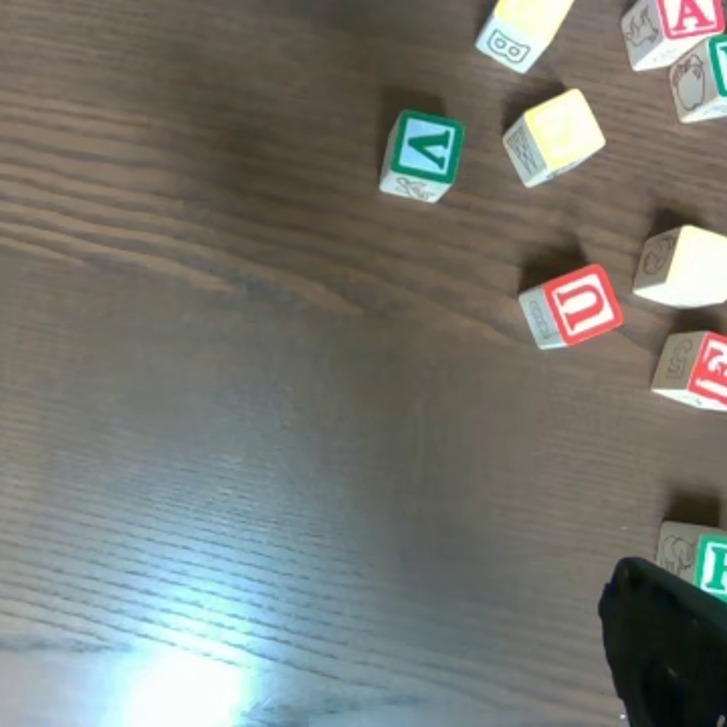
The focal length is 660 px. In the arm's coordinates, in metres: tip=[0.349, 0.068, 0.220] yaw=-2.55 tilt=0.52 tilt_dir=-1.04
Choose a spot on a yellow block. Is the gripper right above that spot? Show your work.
Yellow block: at (562, 122)
Spot straight below the gripper: (262, 462)
Gap right in the picture ≈ 0.135 m
Gap up in the picture ≈ 0.158 m
Picture right, in the arm's axes = (cos(yaw), sin(yaw)) = (cos(-2.55), sin(-2.55)) = (-0.830, -0.558)
Picture up, in the arm's axes = (-sin(yaw), cos(yaw)) = (0.558, -0.830)
Move = gap right * picture right + gap up * picture up = 0.135 * (-0.830, -0.558) + 0.158 * (0.558, -0.830) = (-0.024, -0.206) m
New position = tip + move = (0.349, 0.068) + (-0.024, -0.206) = (0.325, -0.138) m
Length of the move = sqrt((-0.024)^2 + (-0.206)^2) = 0.207 m
Lined up (within 0.02 m)? 0.207 >= 0.02, so no
